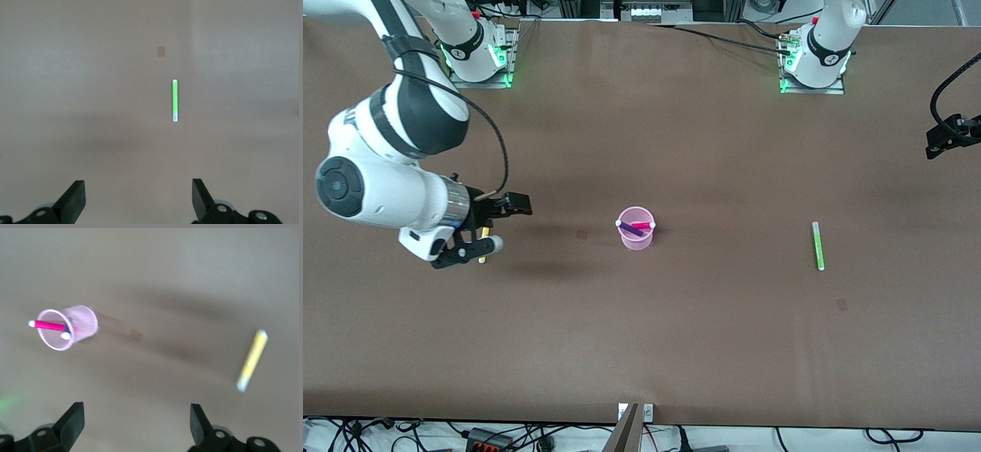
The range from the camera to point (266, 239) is 308 millimetres.
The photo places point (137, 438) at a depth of 539 millimetres.
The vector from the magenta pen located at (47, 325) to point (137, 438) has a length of 403 millimetres.
